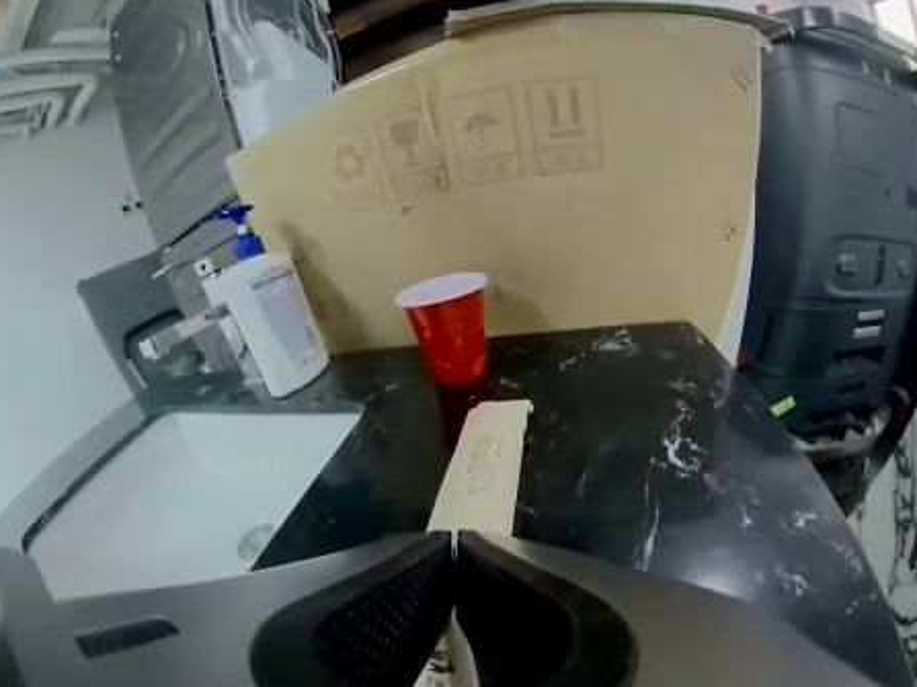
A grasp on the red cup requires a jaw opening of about 56 mm.
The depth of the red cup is 222 mm.
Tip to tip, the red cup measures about 92 mm.
